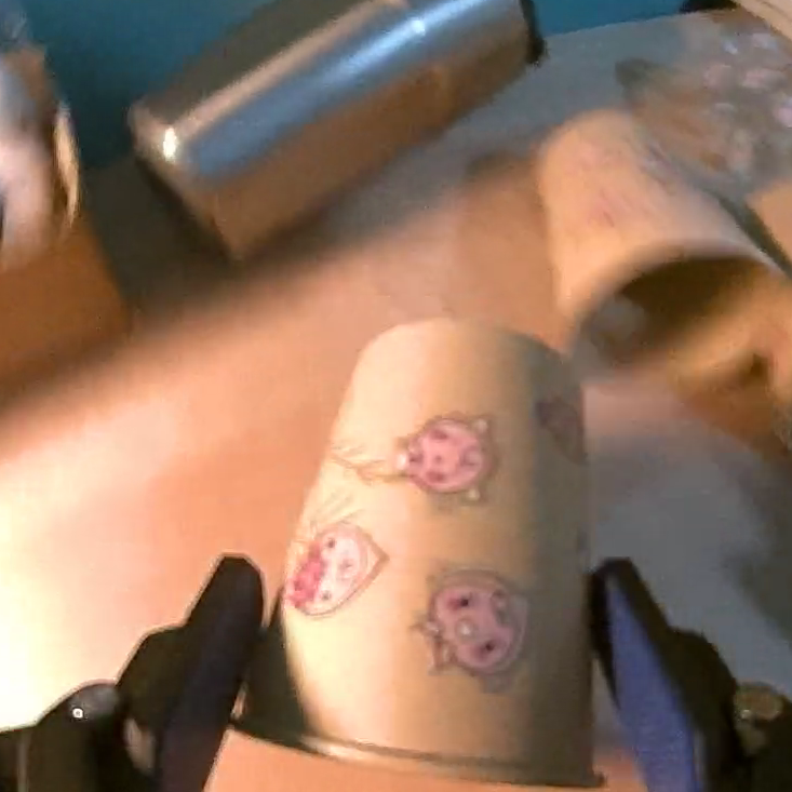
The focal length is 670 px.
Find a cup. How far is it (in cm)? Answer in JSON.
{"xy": [427, 638], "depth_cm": 9.3}
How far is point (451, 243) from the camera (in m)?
0.251
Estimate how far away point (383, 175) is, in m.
0.270
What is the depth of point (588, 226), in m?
0.183
